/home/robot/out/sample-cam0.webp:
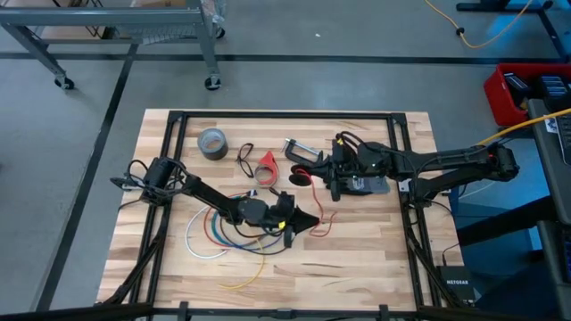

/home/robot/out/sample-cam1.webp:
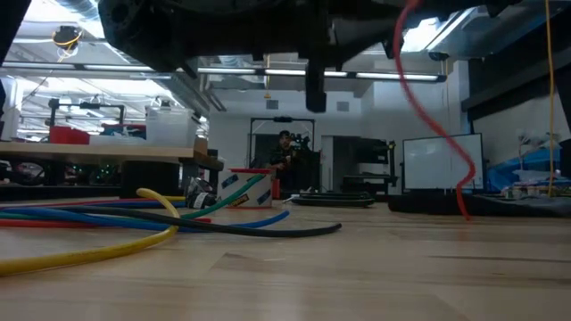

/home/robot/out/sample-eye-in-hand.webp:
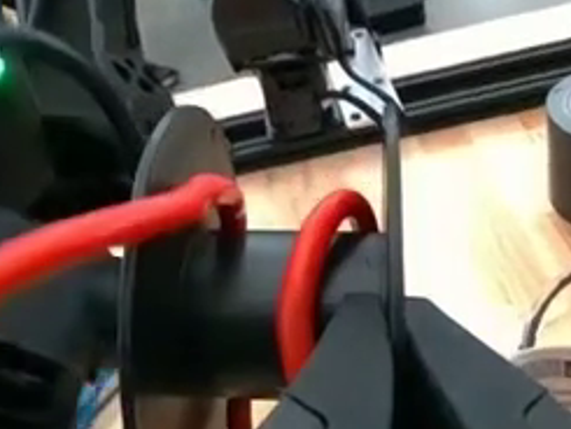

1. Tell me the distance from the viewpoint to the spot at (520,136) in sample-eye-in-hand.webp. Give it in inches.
23.7
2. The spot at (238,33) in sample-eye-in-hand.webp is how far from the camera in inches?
21.9
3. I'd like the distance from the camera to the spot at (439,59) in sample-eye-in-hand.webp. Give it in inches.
28.9
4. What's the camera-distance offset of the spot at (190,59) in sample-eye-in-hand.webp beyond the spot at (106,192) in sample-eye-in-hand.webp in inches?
95.2
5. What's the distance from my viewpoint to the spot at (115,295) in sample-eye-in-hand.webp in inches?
7.0
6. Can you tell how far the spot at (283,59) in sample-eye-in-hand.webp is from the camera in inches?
23.6
